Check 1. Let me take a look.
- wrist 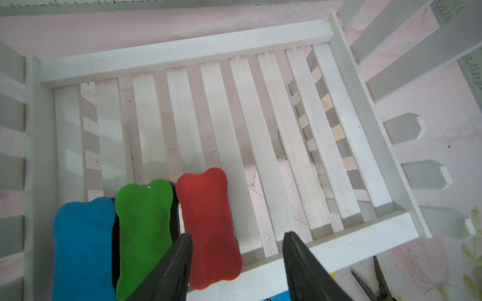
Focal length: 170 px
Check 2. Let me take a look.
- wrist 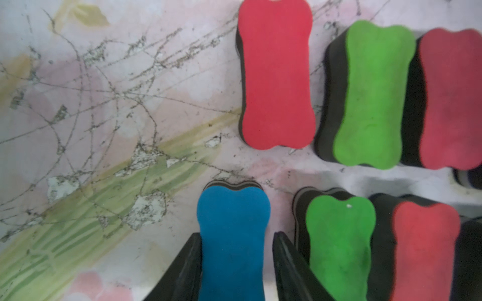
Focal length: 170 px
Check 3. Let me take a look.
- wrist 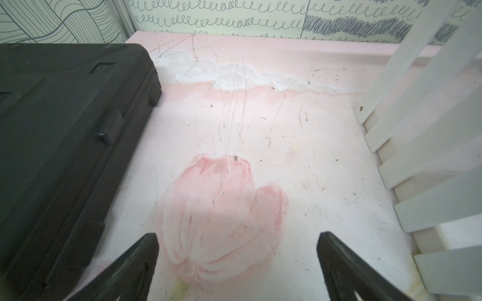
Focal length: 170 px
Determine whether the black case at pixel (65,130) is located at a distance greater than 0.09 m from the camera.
yes
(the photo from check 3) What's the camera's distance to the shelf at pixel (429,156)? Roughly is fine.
Somewhere near 0.13 m.
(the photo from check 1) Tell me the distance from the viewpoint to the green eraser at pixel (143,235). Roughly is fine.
I'd estimate 0.11 m.
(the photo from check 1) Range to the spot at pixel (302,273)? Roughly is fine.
I'd say 0.07 m.
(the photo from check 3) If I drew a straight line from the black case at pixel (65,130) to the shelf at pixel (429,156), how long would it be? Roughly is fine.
Estimated: 0.27 m.
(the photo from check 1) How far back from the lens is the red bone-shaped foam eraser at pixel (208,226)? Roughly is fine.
Somewhere near 0.12 m.
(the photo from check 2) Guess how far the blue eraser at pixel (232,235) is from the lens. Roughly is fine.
The depth is 0.09 m.
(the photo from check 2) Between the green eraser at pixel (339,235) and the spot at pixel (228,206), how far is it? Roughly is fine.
Just about 0.06 m.
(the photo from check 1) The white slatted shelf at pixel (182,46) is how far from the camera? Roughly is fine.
Somewhere near 0.16 m.
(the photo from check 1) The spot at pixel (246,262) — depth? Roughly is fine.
About 0.13 m.
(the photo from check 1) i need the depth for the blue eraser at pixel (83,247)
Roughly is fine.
0.11 m.
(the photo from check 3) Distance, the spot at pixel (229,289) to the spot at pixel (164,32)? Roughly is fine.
approx 0.43 m
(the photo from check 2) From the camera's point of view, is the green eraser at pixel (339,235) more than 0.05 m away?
yes
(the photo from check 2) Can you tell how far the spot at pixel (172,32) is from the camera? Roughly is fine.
Roughly 0.10 m.
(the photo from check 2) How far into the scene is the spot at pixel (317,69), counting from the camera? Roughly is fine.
Close to 0.10 m.
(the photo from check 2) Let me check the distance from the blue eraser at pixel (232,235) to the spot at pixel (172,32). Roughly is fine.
My estimate is 0.11 m.
